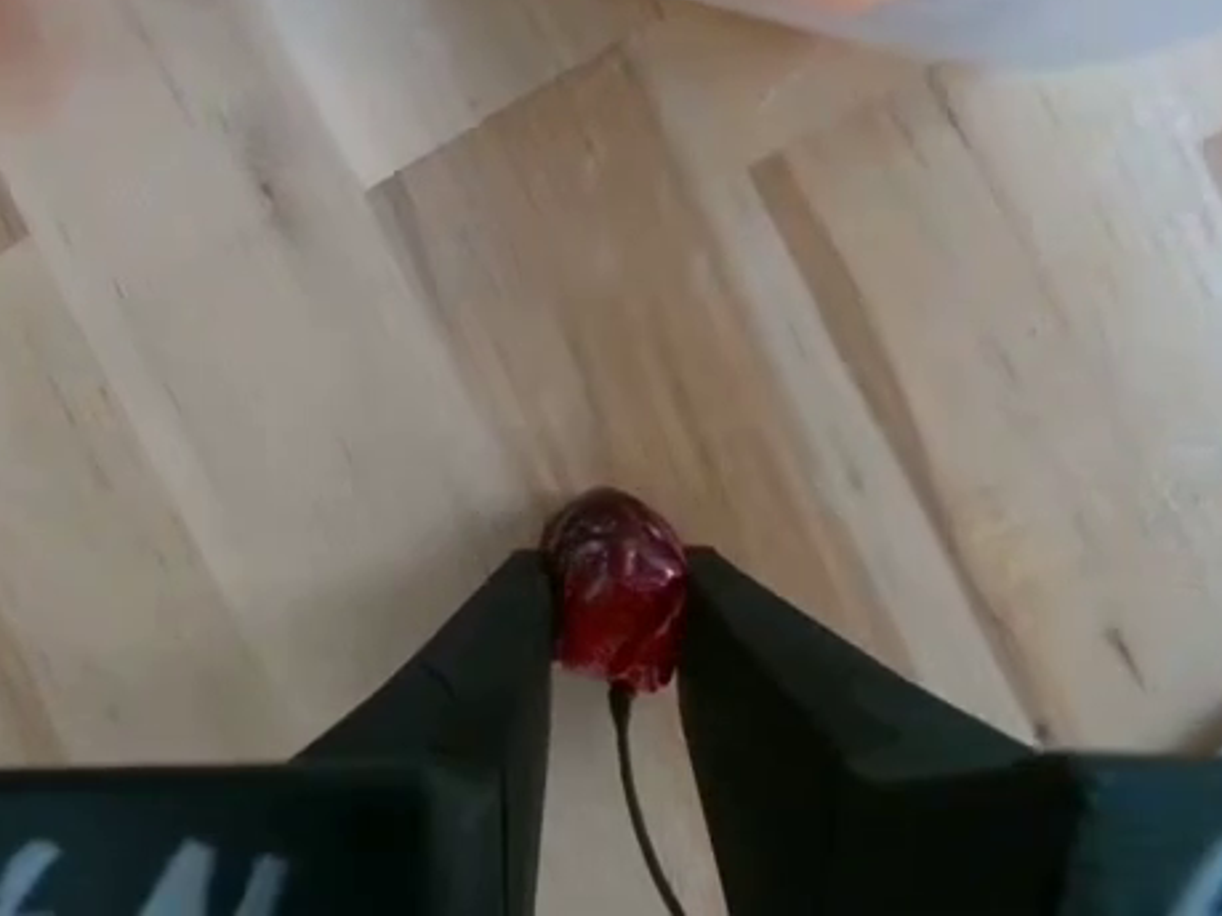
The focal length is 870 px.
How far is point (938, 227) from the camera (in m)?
0.106
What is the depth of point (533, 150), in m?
0.111
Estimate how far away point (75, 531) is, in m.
0.123
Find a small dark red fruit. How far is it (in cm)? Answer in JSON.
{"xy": [613, 544], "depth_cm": 9.9}
